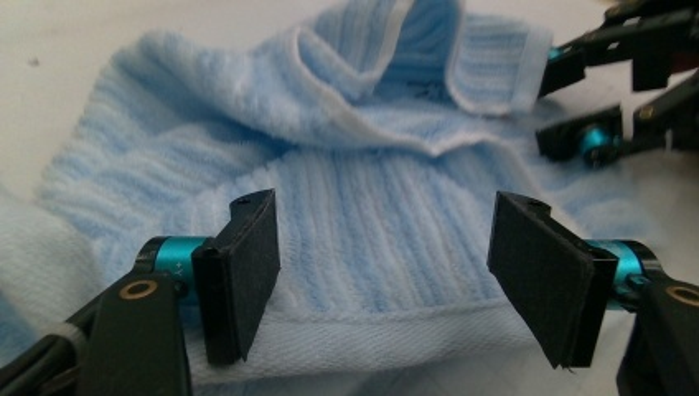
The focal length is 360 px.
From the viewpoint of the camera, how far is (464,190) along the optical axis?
0.589ft

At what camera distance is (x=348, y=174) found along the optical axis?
0.175 m

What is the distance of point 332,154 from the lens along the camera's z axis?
179mm

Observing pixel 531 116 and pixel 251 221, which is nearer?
pixel 251 221

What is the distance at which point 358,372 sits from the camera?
0.331 ft

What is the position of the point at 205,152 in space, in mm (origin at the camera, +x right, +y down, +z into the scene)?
(-67, -21, 166)

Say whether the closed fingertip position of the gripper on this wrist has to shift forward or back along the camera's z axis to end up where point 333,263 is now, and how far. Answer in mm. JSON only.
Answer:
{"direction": "forward", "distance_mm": 22}

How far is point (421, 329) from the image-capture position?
0.114m

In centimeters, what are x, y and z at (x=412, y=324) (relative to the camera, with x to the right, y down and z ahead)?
(2.0, 4.1, 11.5)

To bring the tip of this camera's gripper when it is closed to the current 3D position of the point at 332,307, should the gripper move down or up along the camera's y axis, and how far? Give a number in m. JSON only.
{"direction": "down", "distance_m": 0.028}

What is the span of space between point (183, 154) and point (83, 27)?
0.464ft

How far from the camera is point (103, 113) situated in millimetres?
171

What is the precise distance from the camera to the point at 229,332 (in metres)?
0.076

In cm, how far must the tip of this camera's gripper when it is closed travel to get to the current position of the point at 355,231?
4.1

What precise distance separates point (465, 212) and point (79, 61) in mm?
228

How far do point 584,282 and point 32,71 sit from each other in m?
0.263

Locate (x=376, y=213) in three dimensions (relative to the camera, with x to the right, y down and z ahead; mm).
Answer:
(12, 7, 162)

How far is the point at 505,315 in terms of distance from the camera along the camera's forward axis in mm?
125

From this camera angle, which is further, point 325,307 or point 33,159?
point 33,159

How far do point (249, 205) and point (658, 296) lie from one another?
91 mm

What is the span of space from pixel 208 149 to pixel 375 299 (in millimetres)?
104

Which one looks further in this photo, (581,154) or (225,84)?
(581,154)

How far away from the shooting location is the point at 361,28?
0.585ft

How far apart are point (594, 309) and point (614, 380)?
85mm

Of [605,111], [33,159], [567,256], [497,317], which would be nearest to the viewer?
[567,256]

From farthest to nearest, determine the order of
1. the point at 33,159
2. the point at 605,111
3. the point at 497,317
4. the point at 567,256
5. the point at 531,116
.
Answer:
the point at 531,116, the point at 605,111, the point at 33,159, the point at 497,317, the point at 567,256

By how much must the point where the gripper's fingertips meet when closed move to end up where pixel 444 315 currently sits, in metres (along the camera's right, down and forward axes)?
(0.022, 0.032, 0.007)
